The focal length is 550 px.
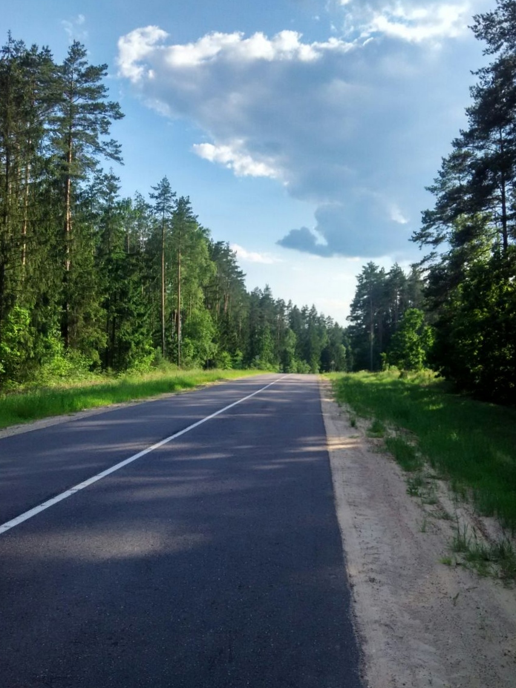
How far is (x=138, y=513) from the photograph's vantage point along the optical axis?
242 inches

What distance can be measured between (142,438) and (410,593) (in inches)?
313

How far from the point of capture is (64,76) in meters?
29.3

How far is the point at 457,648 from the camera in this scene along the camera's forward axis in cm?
351

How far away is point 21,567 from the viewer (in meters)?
4.55

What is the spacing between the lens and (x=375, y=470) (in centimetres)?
924

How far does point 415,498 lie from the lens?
7389 mm

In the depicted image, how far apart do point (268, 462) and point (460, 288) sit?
19433mm

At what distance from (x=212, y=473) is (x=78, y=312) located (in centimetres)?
2702

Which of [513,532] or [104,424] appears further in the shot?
[104,424]

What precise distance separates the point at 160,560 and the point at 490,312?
20880mm

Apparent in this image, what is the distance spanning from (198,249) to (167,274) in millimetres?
6875

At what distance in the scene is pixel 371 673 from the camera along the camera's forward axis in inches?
127

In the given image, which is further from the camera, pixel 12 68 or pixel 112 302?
pixel 112 302

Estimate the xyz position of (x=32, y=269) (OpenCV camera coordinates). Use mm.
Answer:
(-10263, -3394, 24843)

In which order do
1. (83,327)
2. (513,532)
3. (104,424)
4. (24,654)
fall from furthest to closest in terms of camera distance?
(83,327)
(104,424)
(513,532)
(24,654)

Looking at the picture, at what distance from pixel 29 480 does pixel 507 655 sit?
6.24 m

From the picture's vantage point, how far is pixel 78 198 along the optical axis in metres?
32.8

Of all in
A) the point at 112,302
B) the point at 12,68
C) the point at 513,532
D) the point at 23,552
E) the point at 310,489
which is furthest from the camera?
the point at 112,302

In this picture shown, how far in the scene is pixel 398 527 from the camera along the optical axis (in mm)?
6065

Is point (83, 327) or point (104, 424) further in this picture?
point (83, 327)

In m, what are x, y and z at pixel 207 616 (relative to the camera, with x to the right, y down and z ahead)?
(-0.35, 1.90, 3.79)

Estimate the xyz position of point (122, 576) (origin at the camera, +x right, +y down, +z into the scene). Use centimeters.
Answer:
(-110, 189, 444)
